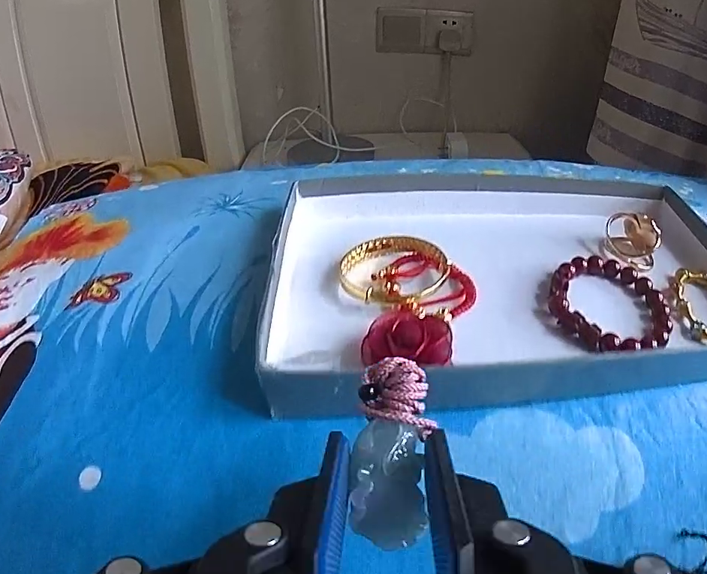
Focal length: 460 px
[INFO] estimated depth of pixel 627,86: 21.5 inches
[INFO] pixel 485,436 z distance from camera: 7.2 inches
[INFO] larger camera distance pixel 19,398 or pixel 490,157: pixel 490,157
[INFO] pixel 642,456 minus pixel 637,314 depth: -2.7 inches
